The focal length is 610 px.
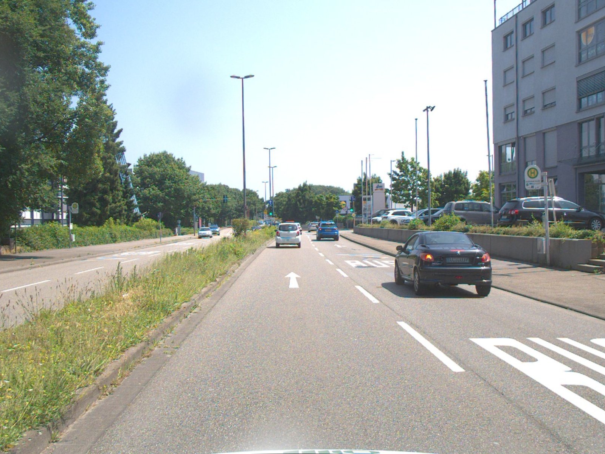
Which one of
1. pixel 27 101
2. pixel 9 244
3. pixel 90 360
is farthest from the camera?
pixel 9 244

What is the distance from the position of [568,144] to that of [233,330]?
130 feet

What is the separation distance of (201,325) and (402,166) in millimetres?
71405

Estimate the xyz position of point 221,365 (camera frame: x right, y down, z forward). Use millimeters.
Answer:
(-917, 1484, 6881)

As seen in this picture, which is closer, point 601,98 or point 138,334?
point 138,334

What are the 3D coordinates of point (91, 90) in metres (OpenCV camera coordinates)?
(-11.36, -7.00, 32.80)

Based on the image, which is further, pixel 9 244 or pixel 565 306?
pixel 9 244

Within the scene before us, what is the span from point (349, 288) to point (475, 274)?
10.6 ft

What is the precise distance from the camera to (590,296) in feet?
41.1

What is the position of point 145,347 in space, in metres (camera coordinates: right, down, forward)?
(-1.83, 1.34, 7.12)

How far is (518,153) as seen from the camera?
49.8 m

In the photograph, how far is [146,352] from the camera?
276 inches

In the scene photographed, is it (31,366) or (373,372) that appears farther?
(373,372)

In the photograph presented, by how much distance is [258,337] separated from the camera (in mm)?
8393

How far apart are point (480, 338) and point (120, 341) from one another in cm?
469

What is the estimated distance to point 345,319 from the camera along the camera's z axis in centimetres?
994

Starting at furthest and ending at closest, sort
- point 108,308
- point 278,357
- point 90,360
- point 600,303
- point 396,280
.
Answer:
1. point 396,280
2. point 600,303
3. point 108,308
4. point 278,357
5. point 90,360

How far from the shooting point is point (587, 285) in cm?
1437

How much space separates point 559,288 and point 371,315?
5.95 meters

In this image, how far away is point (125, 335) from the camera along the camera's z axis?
7179 mm

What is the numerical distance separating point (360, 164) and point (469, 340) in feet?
197

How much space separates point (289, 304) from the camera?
38.6 ft

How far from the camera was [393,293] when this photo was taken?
13.9 m
